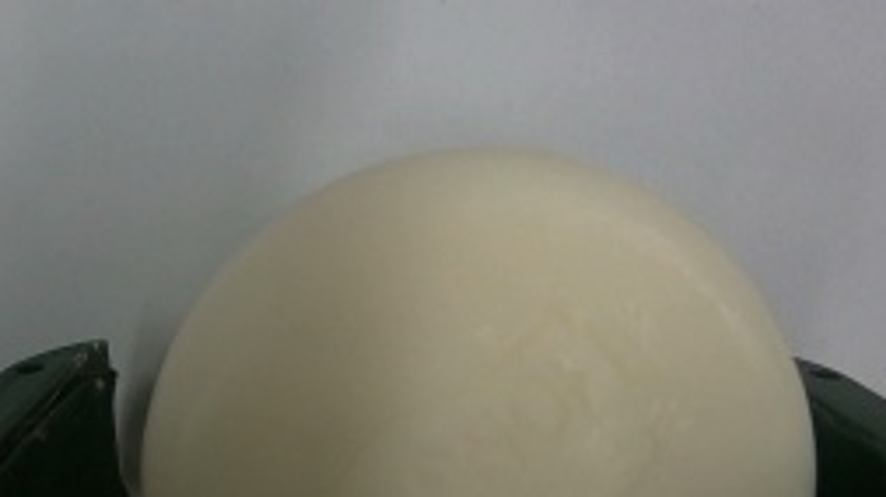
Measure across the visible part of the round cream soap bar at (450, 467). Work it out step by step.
True span ≈ 6.2 cm
Opposite edges: (145, 467), (810, 467)
Span in the image = 810 - 145 = 665 px
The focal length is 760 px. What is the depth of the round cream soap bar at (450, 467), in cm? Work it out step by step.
Depth = focal length × true span / span in the image = 760 × 6.2 / 665 = 7.1 cm
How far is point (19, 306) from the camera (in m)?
0.110
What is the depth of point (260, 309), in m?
0.070
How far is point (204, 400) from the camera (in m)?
0.071
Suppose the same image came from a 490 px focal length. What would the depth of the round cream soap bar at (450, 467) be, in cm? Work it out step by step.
Depth = focal length × true span / span in the image = 490 × 6.2 / 665 = 4.6 cm
